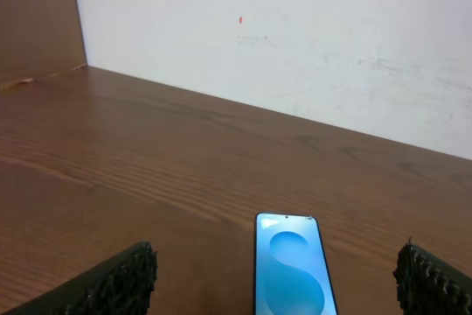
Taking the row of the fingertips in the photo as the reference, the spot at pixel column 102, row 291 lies below it.
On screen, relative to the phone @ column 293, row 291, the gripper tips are higher.
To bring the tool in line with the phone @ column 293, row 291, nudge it right.
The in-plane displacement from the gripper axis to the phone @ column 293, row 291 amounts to 14 millimeters right and 157 millimeters down.
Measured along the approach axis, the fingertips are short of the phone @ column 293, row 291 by 112 millimeters.
